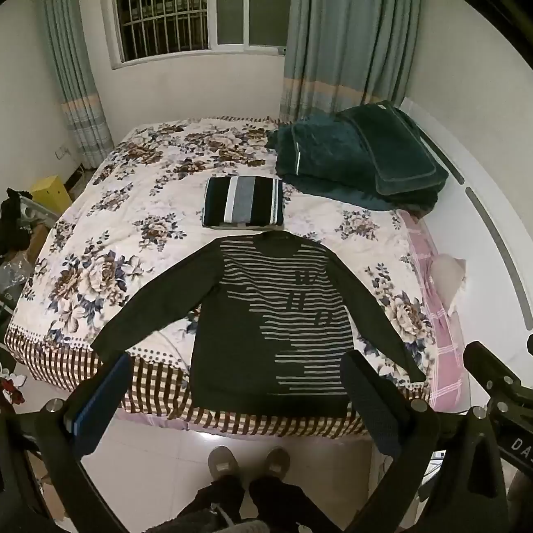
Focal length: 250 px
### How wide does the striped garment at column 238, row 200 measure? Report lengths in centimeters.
29.2 cm

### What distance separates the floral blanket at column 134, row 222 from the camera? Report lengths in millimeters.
954 mm

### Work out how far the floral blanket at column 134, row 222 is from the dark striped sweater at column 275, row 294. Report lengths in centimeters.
63.3 cm

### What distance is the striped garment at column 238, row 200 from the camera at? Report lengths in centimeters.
90.2 cm

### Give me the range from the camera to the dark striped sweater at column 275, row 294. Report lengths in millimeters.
789 mm

